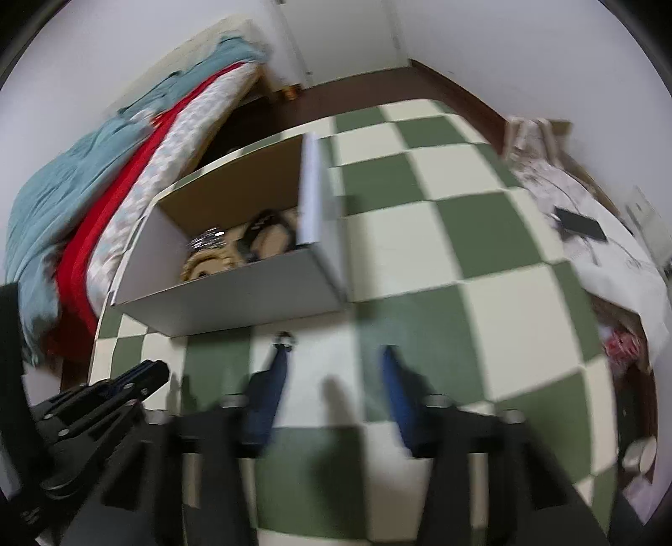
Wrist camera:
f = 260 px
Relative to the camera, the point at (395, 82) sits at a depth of 1369 millimeters.
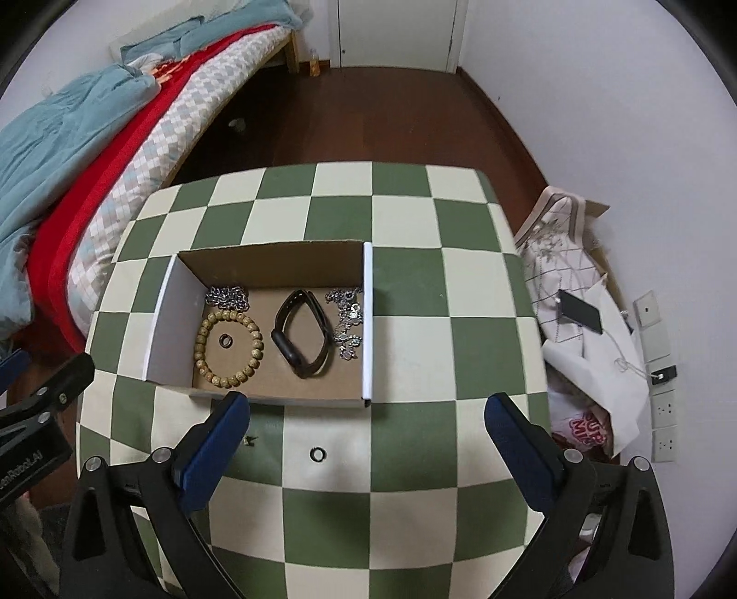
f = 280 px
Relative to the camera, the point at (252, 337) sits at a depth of 252 millimeters.
